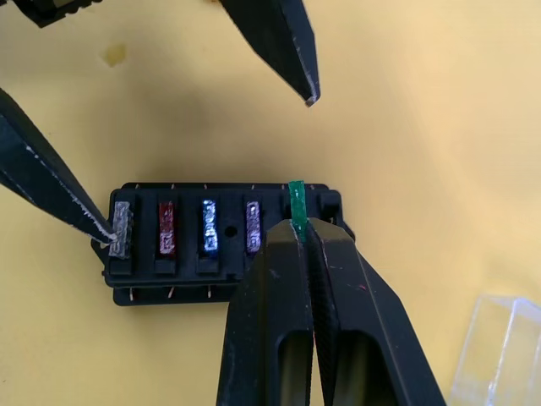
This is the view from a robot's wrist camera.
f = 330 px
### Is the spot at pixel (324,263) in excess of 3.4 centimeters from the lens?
Yep.

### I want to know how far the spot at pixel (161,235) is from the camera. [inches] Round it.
Estimated at 5 inches.

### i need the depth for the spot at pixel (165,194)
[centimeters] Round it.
Looks like 13 centimeters.

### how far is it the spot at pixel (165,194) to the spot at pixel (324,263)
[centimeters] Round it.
Roughly 8 centimeters.

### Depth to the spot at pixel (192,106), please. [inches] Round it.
6 inches or so.

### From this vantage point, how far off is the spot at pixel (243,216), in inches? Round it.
About 5 inches from the camera.

